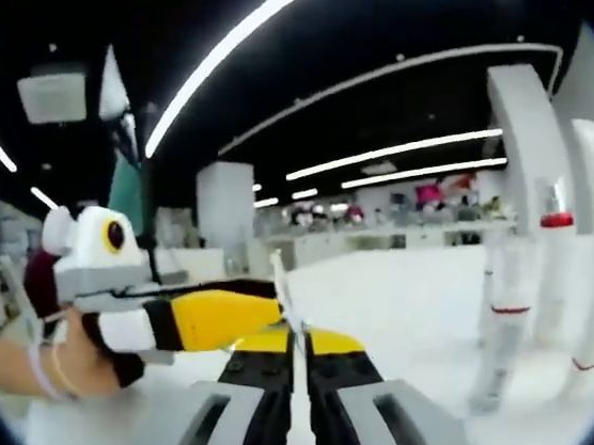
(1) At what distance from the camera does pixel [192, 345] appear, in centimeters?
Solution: I'd say 8.8 centimeters.
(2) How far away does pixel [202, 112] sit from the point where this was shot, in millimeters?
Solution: It's about 3099 millimeters away.
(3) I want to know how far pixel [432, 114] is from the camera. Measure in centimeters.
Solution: Around 303.7 centimeters.
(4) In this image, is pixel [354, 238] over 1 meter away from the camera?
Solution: Yes.
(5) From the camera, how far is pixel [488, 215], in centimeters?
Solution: Its depth is about 328.4 centimeters.
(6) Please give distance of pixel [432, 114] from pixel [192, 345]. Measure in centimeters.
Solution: Straight line: 421.3 centimeters.
